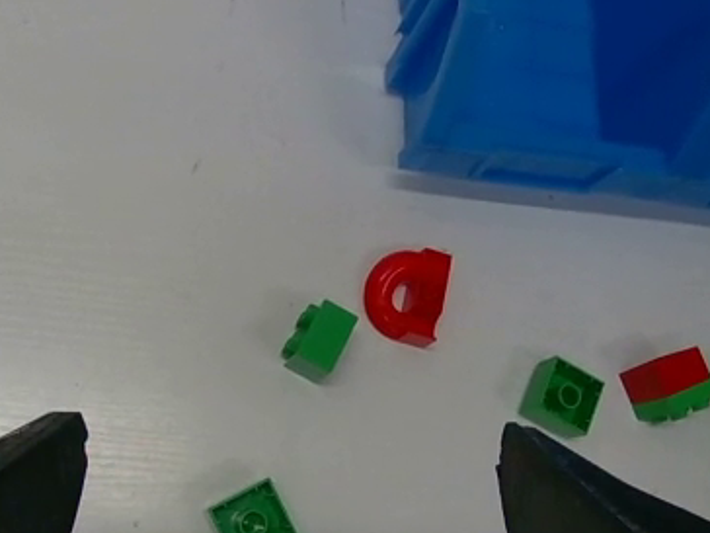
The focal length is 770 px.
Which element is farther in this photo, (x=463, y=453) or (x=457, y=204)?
(x=457, y=204)

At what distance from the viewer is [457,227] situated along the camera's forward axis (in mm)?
436

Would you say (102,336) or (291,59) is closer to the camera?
(102,336)

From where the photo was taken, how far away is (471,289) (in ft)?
1.40

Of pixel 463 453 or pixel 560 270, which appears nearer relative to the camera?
pixel 463 453

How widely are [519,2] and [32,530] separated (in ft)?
1.49

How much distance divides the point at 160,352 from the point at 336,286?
9.7cm

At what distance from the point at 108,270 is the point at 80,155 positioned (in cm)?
6.1

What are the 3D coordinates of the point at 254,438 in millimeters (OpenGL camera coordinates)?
(-49, -84, -367)

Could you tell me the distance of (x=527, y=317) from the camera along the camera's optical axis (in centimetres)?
43.2

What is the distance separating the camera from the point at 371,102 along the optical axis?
44.3 centimetres

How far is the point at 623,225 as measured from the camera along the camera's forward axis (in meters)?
0.47

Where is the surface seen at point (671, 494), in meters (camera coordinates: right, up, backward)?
(0.178, -0.128, -0.427)

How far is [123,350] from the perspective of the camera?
362 millimetres

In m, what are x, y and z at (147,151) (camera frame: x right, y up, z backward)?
(-0.107, 0.059, -0.396)

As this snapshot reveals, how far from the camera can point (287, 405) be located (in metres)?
0.38

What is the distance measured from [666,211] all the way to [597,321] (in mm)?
90

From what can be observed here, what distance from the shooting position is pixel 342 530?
1.202 ft

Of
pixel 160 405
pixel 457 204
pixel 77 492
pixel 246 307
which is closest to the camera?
pixel 77 492

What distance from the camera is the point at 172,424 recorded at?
1.175ft

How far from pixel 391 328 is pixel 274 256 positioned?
7.1 cm

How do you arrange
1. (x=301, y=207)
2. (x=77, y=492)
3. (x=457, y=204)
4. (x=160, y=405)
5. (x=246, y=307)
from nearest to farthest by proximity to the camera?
(x=77, y=492) < (x=160, y=405) < (x=246, y=307) < (x=301, y=207) < (x=457, y=204)

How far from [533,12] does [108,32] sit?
255 millimetres
